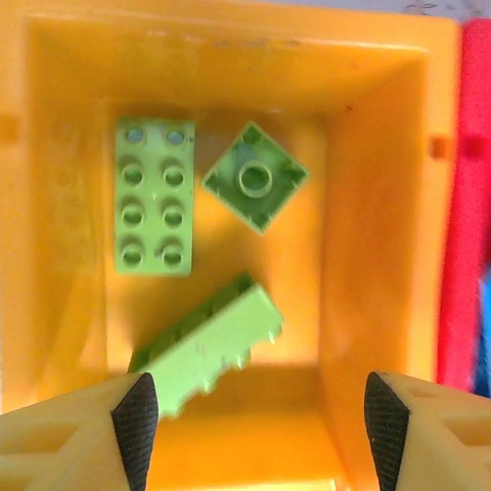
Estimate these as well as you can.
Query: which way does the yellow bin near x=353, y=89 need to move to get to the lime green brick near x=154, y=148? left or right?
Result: left
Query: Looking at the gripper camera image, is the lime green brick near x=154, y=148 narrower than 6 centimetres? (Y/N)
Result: Y
